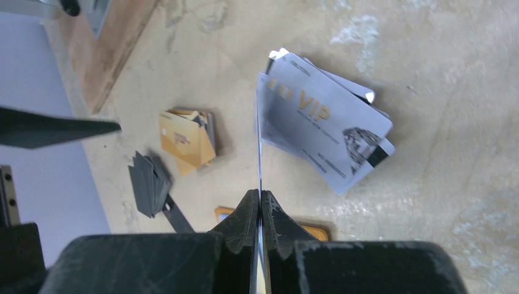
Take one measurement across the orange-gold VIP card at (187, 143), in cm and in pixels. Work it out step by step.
True span ≈ 7.5 cm
Endpoints: (185, 109), (189, 172)
Span in pixels = √((189 − 185)² + (172 − 109)²) = 63 px
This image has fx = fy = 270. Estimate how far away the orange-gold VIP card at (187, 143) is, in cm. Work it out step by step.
Depth = focal length × true span ÷ span in pixels = 270 × 7.5 ÷ 63 = 32.1 cm
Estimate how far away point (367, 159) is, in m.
0.167
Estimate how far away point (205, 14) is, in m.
0.267
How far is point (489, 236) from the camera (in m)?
0.153
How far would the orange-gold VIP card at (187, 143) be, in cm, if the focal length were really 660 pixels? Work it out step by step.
Depth = focal length × true span ÷ span in pixels = 660 × 7.5 ÷ 63 = 78.6 cm
